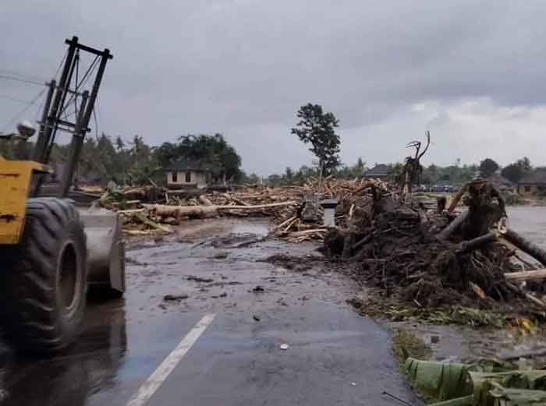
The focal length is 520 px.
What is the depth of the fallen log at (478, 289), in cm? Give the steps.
Edges: (469, 281), (485, 298)
Physical size ≈ 32.5 cm
Apparent size = √((485 − 469)² + (298 − 281)²) = 23 px
Depth = focal length × physical size ÷ apparent size = 520 × 32.5 ÷ 23 = 734.8 cm
